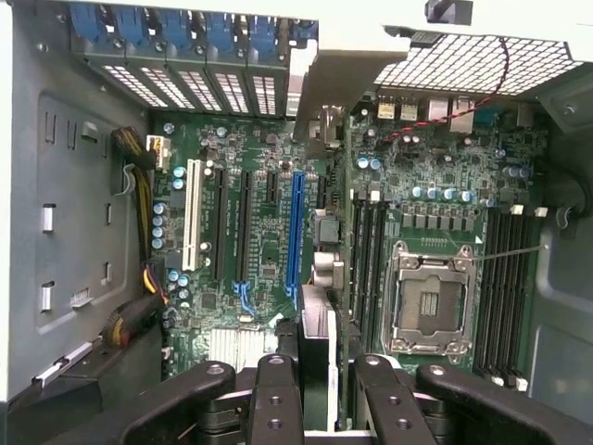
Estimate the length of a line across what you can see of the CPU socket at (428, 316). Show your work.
Actual size ≈ 8.2 cm
Opposite edges: (426, 353), (432, 255)
Size in pixels = sqrt((432 - 426)^2 + (353 - 255)^2) = 98 px
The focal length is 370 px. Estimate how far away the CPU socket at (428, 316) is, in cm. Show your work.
Distance = focal length * actual size / size in pixels = 370 * 8.2 / 98 = 31.0 cm
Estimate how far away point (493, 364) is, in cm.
30.8
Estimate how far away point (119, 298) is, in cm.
25.5
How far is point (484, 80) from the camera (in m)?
0.233
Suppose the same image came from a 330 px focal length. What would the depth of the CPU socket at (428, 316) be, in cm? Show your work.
Distance = focal length * actual size / size in pixels = 330 * 8.2 / 98 = 27.6 cm
